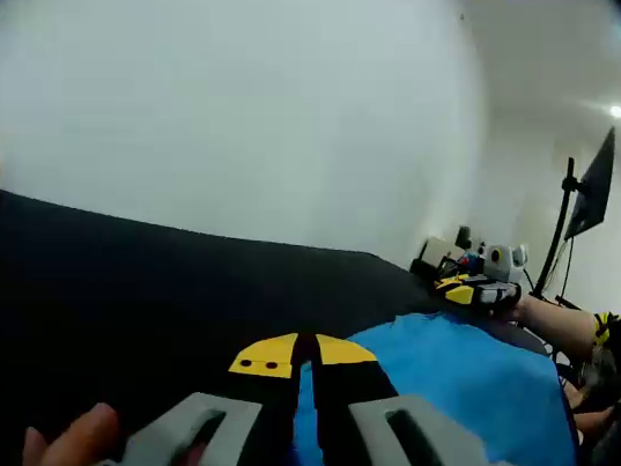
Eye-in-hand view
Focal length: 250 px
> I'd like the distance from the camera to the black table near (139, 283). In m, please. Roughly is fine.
About 0.19 m.
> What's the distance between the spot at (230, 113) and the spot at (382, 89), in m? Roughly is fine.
About 0.46 m.
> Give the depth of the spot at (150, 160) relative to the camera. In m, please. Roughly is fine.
About 0.31 m.
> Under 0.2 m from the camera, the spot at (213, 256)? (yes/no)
No.
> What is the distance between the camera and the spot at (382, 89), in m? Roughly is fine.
About 0.60 m.
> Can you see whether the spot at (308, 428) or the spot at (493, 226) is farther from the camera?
The spot at (493, 226).
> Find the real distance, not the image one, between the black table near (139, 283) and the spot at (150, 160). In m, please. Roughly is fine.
About 0.22 m.
